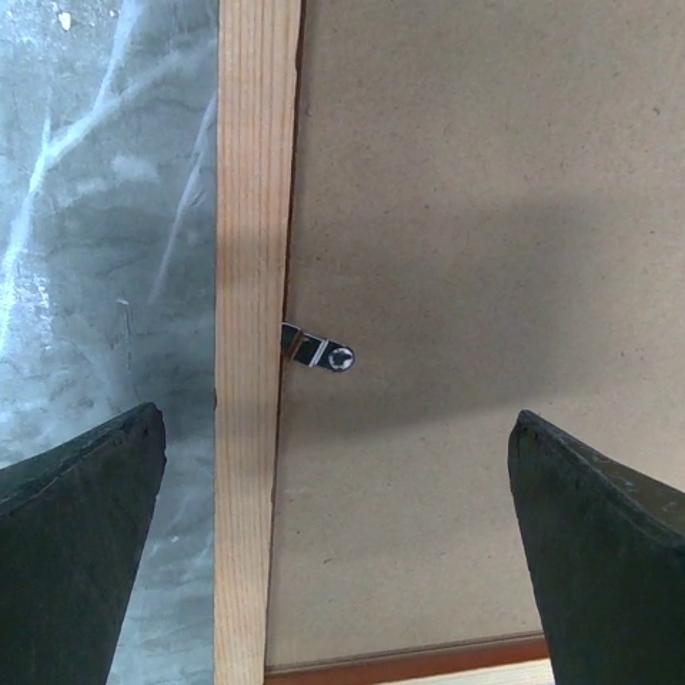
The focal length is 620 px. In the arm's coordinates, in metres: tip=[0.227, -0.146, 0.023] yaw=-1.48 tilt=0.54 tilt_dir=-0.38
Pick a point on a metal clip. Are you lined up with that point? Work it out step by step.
Metal clip: pixel (310, 350)
Going straight down, the gripper lands at: (324, 394)
Gap right in the picture ≈ -0.003 m
Gap up in the picture ≈ 0.012 m
Picture right, in the arm's axes = (cos(yaw), sin(yaw)) = (cos(-1.48), sin(-1.48)) = (0.091, -0.996)
Picture up, in the arm's axes = (-sin(yaw), cos(yaw)) = (0.996, 0.091)
Move = gap right · picture right + gap up · picture up = -0.003 · (0.091, -0.996) + 0.012 · (0.996, 0.091) = (0.012, 0.004) m
New position = tip + move = (0.227, -0.146) + (0.012, 0.004) = (0.239, -0.142) m
Length of the move = √(0.012² + 0.004²) = 0.013 m
Lined up (within 0.02 m)? 0.013 < 0.02, so yes
